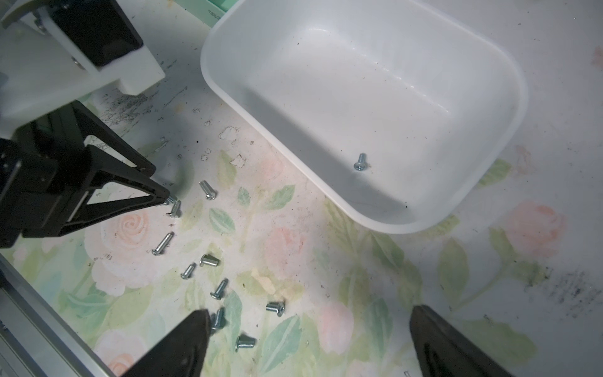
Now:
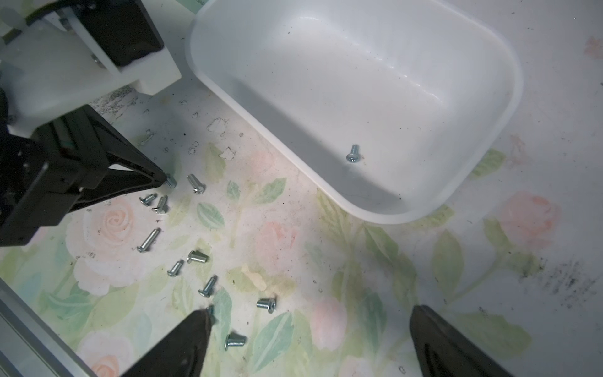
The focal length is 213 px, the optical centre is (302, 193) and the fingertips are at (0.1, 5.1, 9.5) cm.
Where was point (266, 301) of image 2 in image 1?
[275, 304]
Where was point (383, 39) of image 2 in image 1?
[390, 50]
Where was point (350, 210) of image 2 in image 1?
[357, 219]
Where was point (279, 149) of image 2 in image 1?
[288, 157]
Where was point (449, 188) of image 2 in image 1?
[456, 197]
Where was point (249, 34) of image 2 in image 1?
[260, 45]
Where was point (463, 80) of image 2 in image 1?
[468, 92]
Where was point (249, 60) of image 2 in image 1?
[259, 70]
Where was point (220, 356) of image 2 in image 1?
[230, 357]
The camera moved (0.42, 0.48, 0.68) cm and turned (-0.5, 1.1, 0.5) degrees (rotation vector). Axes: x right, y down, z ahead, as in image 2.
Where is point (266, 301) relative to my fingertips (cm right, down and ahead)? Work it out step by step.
Same point in image 1: (275, 304)
Lens distortion: small
Without the rotation = (275, 304) rotated by (0.5, -1.1, -0.5) degrees = (272, 302)
Shift in x = 272 - 266 = 6 px, too small to triangulate
Depth ≈ 19.1 cm
Right of the camera ≈ -3.3 cm
Down from the camera ≈ 9.0 cm
From the fingertips = (right, down, depth) - fingertips = (-3.3, 9.0, 19.1) - (0.1, 5.1, 9.5) = (-3.4, 3.9, 9.6) cm
Would closing now pinch that exact spot? no
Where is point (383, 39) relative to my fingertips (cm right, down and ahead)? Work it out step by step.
Same point in image 1: (390, 50)
Lens distortion: small
Without the rotation = (390, 50) rotated by (0.5, -1.1, -0.5) degrees = (385, 48)
Shift in y = 48 - 39 = 9 px, too small to triangulate
Depth ≈ 21.8 cm
Right of the camera ≈ 8.3 cm
Down from the camera ≈ -14.8 cm
From the fingertips = (right, down, depth) - fingertips = (8.3, -14.8, 21.8) - (0.1, 5.1, 9.5) = (8.2, -19.9, 12.3) cm
Would closing now pinch that exact spot? no
